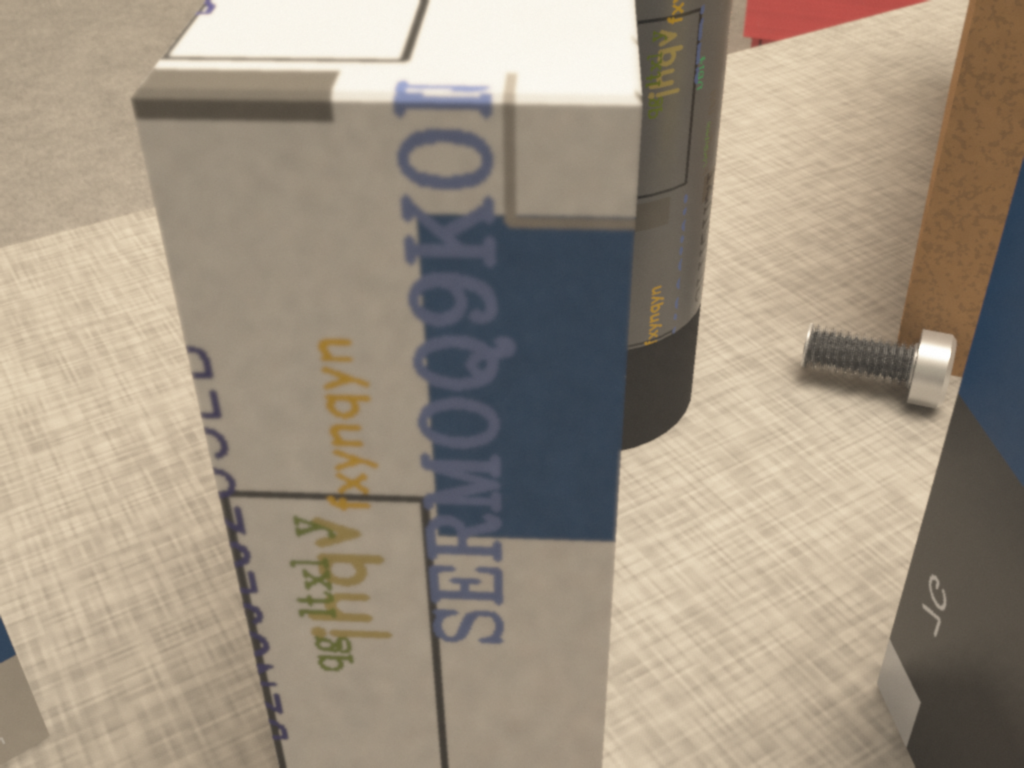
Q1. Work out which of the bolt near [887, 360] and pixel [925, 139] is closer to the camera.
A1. the bolt near [887, 360]

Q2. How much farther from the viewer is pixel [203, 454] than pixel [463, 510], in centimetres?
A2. 21.8 cm

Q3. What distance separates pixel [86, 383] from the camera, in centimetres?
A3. 40.6 cm

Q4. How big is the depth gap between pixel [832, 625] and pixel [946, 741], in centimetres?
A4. 5.5 cm

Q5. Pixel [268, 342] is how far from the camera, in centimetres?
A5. 14.2 cm

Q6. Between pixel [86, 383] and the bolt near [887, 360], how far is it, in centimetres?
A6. 27.2 cm

